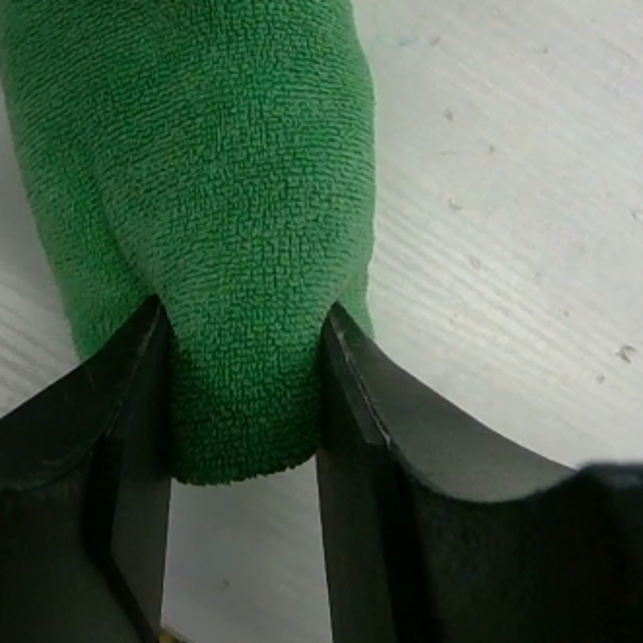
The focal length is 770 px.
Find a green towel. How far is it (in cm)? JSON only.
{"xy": [183, 67], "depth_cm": 13.6}
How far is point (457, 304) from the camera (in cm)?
19.2
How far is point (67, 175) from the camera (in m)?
0.146
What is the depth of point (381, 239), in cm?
19.3
